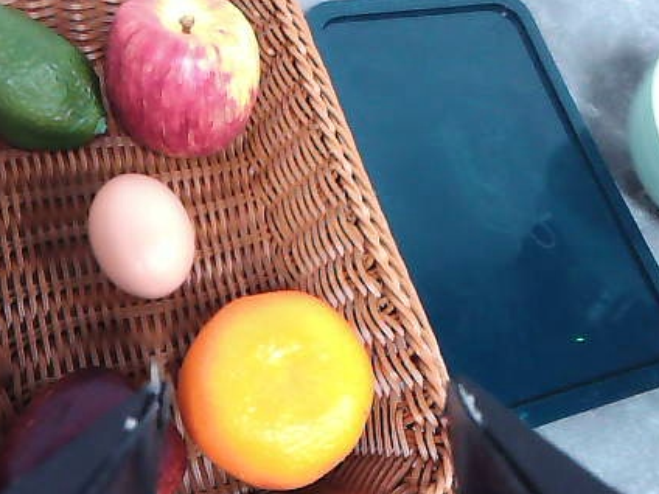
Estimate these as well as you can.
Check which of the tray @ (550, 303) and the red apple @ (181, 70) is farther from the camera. the tray
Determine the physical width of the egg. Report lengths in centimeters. 4.4 cm
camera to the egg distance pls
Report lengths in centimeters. 29.6 cm
